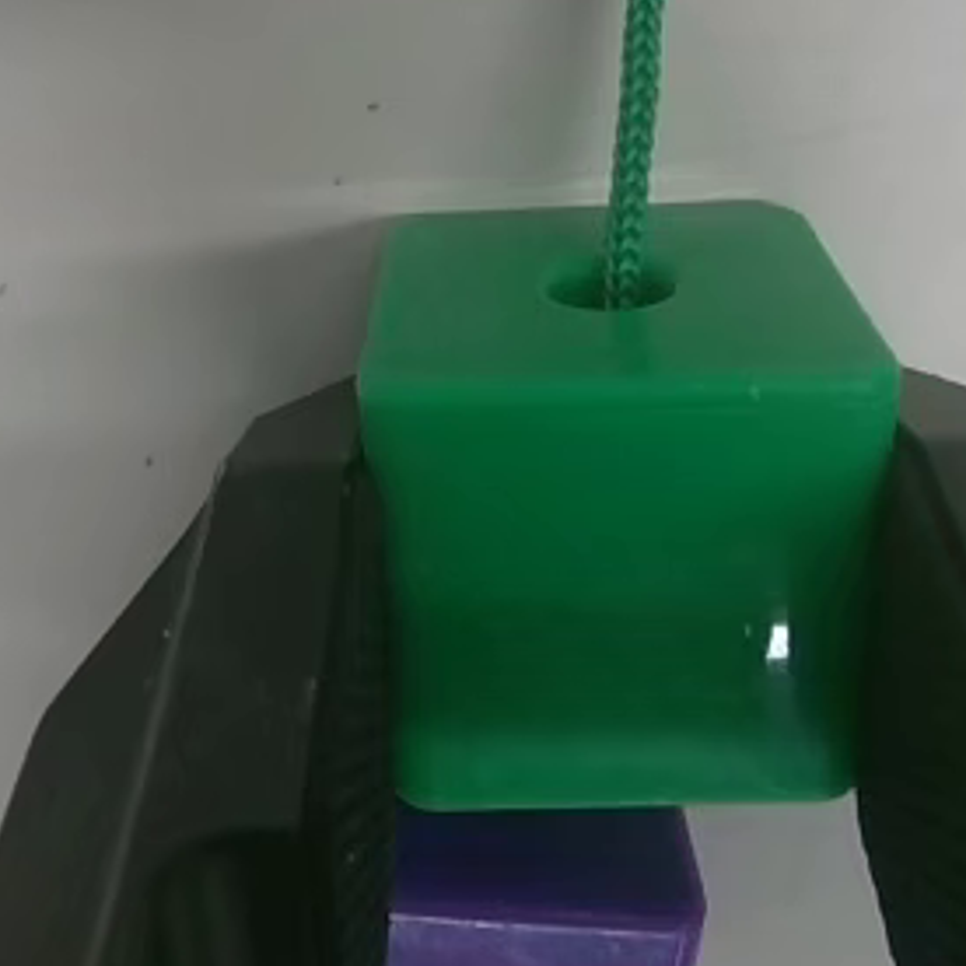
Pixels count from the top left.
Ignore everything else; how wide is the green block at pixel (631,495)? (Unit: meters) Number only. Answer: 0.027
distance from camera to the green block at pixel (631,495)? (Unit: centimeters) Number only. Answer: 7.5
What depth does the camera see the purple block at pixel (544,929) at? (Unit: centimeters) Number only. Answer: 8.8
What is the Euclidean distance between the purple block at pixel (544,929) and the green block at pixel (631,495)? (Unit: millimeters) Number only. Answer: 33
